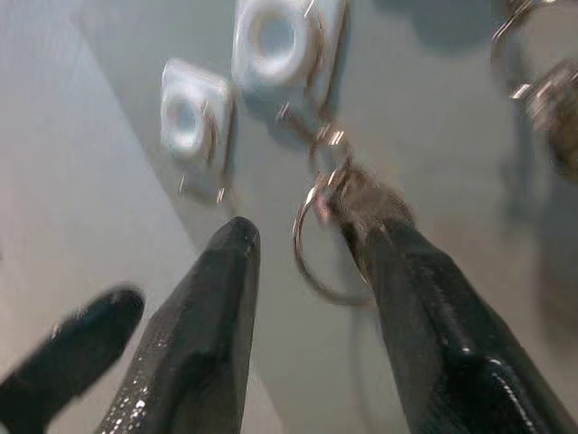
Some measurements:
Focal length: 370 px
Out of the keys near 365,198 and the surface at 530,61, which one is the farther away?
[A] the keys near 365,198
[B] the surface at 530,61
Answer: A
